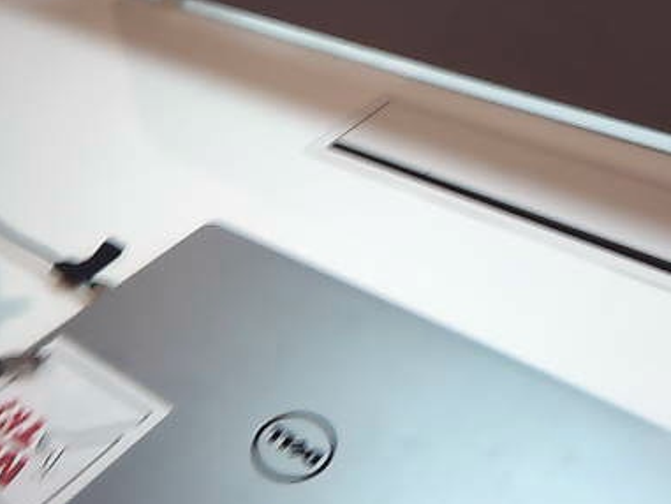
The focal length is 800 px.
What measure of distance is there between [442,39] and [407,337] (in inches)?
12.97

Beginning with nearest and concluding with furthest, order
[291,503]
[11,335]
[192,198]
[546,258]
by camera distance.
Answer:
[291,503] → [11,335] → [546,258] → [192,198]

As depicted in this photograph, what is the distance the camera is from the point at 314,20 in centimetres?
75.6

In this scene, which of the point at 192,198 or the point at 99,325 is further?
the point at 192,198

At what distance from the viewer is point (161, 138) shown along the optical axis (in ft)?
2.164

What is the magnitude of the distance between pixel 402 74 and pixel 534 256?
0.279m

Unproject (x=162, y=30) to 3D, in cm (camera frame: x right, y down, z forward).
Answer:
(-17.9, -23.0, 83.3)

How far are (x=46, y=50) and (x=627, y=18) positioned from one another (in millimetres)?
549

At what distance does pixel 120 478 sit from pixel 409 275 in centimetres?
22.1

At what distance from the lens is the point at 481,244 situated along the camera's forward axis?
53.9cm

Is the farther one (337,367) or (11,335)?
(11,335)

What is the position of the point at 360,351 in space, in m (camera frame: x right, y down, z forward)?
(0.013, 0.054, 0.437)

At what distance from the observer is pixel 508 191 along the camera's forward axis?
0.587 metres

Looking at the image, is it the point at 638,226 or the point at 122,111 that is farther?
the point at 122,111

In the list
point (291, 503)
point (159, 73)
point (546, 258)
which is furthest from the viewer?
point (159, 73)

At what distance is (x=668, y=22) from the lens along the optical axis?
0.549 metres

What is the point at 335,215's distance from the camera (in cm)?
57.0

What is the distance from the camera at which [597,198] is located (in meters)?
0.575

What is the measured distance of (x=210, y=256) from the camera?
50.5 cm

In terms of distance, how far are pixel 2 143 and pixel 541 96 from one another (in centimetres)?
44.3

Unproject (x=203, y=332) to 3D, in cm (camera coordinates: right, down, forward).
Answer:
(-7.4, 4.5, 45.1)

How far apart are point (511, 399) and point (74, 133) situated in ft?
1.445

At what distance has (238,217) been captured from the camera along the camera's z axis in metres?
0.571
